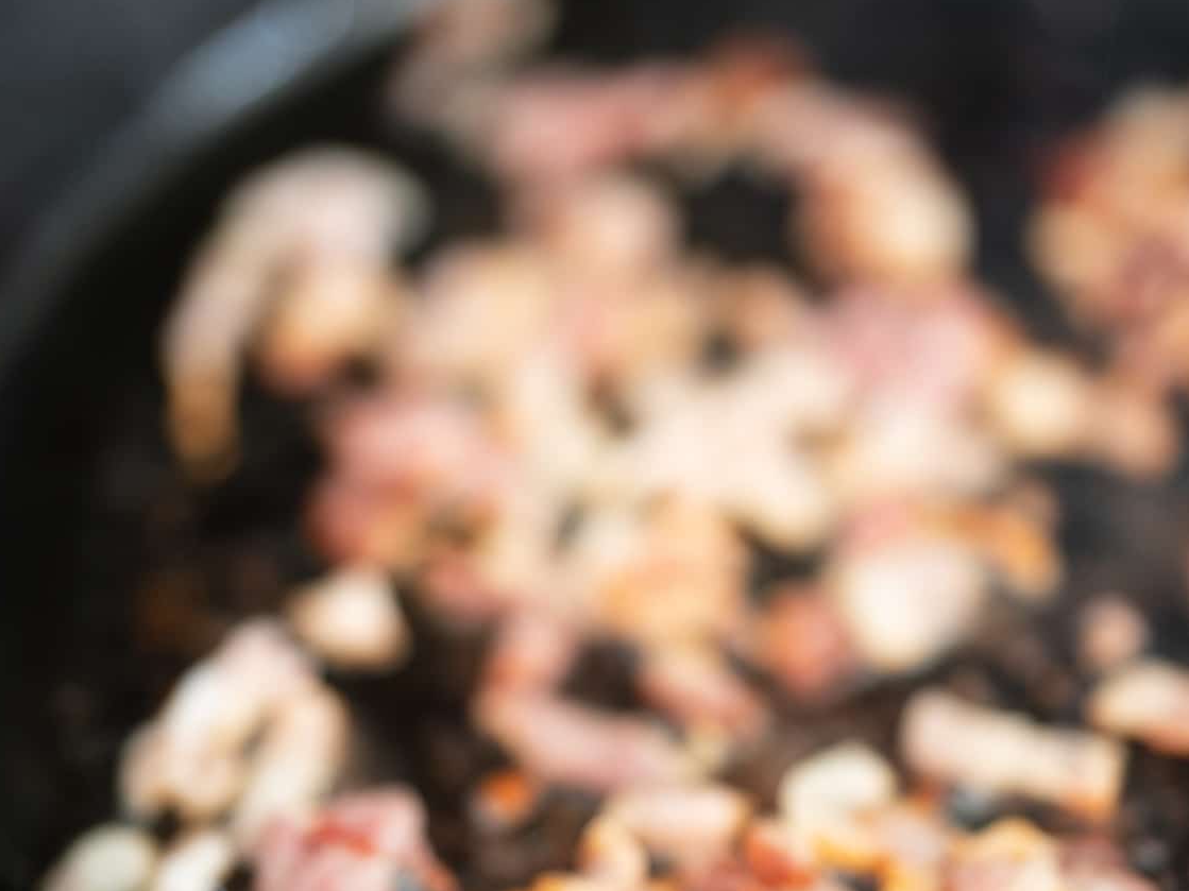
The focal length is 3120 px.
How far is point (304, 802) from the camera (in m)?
0.29
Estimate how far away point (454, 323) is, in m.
0.34
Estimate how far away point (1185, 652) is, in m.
0.30
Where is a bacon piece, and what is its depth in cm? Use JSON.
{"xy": [256, 275], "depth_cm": 34.3}
